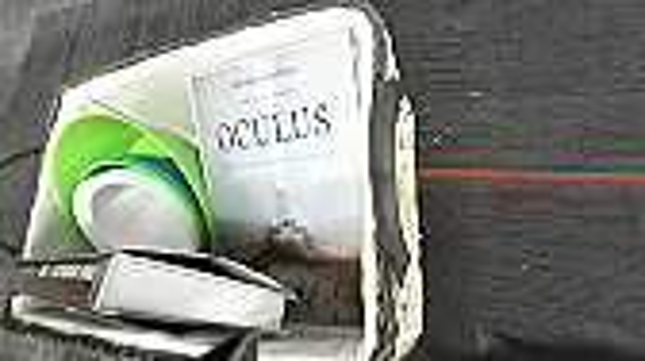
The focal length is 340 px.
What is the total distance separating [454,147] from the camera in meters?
0.381

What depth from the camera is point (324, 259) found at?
0.310 metres

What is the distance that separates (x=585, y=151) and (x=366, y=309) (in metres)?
0.292

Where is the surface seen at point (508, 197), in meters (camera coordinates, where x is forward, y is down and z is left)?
(0.348, 0.015, -0.204)

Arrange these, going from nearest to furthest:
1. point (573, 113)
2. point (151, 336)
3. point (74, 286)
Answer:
point (74, 286) → point (151, 336) → point (573, 113)

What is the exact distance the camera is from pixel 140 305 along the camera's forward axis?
0.203 metres

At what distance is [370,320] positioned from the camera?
203mm

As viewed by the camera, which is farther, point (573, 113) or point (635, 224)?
point (573, 113)

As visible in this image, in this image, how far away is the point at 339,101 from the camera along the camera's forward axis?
0.925 ft

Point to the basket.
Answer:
(405,247)

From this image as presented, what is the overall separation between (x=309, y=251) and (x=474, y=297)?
0.177 metres

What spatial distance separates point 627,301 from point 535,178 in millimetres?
130

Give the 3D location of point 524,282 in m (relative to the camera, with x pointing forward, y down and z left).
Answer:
(0.326, 0.097, -0.206)

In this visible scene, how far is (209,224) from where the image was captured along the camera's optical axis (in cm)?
33.9

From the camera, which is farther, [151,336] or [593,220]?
[593,220]

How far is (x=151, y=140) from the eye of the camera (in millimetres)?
396

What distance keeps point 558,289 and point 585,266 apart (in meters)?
0.032

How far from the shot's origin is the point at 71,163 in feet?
1.213
